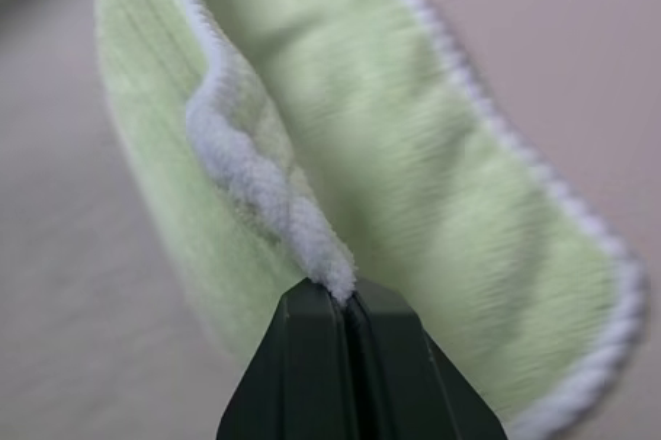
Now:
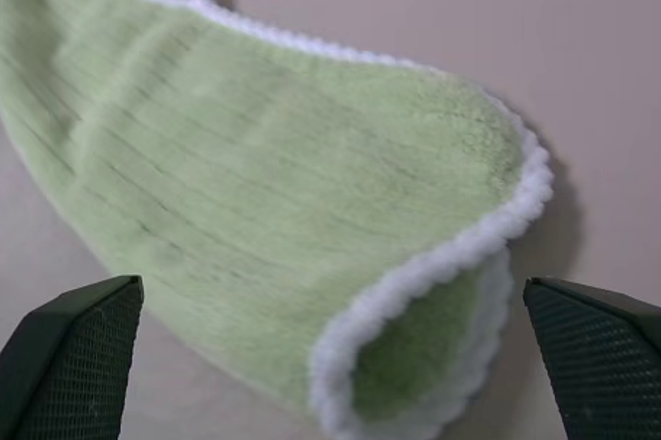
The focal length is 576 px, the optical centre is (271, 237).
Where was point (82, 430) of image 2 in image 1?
on the gripper
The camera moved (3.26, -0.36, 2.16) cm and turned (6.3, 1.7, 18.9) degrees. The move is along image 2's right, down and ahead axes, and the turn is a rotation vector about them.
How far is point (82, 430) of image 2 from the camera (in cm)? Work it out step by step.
In image 1: it moves with the camera, so can't triangulate
Depth ≈ 7.3 cm
